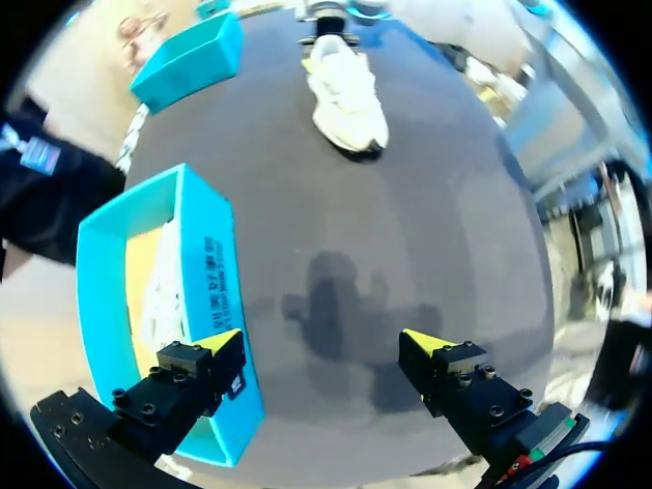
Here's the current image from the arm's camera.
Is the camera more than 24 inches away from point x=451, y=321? Nope
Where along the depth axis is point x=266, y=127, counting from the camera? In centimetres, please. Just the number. 37.6
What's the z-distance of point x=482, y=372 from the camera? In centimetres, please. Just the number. 5.1
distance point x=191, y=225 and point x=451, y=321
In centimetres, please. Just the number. 39.1
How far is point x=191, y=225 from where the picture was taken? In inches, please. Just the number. 8.4
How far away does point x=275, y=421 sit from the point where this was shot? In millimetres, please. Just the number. 270
